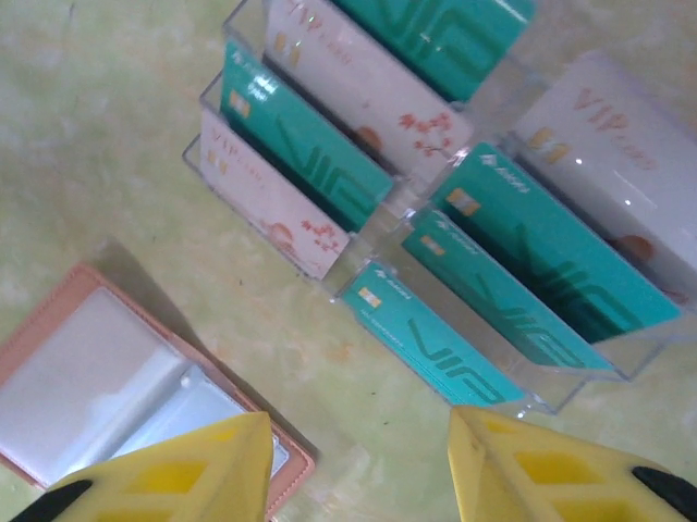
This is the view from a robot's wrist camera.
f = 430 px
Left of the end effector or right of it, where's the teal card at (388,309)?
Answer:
right
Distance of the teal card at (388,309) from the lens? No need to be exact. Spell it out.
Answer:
twenty centimetres
